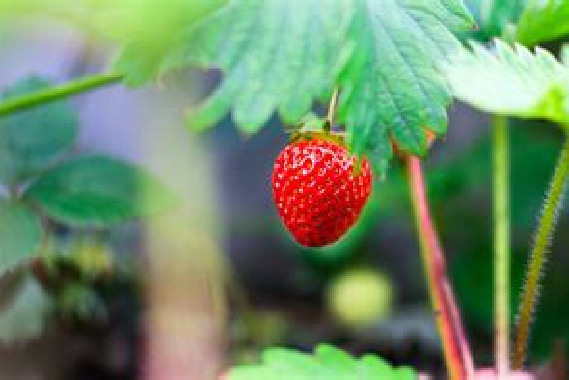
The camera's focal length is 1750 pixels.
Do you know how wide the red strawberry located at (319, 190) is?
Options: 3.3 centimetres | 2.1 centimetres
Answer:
2.1 centimetres
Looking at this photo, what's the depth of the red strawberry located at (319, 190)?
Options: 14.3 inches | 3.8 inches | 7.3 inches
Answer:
14.3 inches
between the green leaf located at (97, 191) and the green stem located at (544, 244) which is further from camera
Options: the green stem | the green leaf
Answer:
the green leaf
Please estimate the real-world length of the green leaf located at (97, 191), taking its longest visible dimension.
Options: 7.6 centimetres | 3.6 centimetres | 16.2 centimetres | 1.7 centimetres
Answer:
3.6 centimetres
